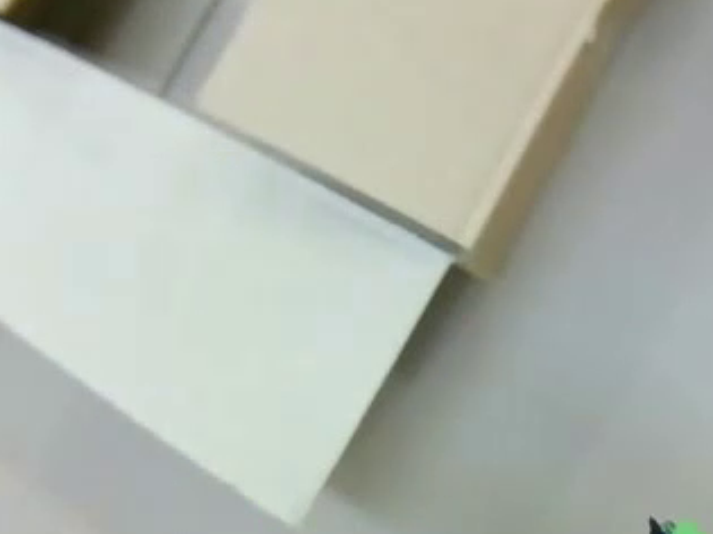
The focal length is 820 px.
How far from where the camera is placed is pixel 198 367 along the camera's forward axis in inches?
13.71

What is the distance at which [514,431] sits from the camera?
403 mm

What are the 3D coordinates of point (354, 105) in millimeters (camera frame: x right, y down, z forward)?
(-1, -64, 321)

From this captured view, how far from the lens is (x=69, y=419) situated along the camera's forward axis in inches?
18.83

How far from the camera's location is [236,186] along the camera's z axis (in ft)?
1.154

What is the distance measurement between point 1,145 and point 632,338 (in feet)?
1.085

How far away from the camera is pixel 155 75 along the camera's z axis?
1.581 feet

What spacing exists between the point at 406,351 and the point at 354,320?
0.097 metres

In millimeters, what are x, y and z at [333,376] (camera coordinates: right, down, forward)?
(-9, 44, 333)

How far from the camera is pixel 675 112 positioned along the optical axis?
39.9cm

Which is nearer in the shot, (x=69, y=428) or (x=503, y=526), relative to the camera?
(x=503, y=526)

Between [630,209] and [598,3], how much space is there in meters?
0.122

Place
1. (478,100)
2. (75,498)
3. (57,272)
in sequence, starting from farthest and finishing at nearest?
(75,498) > (57,272) > (478,100)

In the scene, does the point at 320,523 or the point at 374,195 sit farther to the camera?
the point at 320,523

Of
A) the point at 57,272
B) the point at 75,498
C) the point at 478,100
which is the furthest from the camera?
the point at 75,498

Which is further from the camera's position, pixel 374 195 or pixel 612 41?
pixel 612 41

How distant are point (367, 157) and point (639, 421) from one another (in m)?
0.191

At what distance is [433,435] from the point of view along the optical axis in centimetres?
41.4

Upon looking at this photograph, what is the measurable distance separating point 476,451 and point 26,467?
11.20 inches

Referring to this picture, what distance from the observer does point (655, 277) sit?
0.392 meters

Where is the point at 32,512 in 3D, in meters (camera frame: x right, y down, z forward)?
(-0.207, 0.151, 0.482)

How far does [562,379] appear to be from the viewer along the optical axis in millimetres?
399

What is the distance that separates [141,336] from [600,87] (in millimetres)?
259
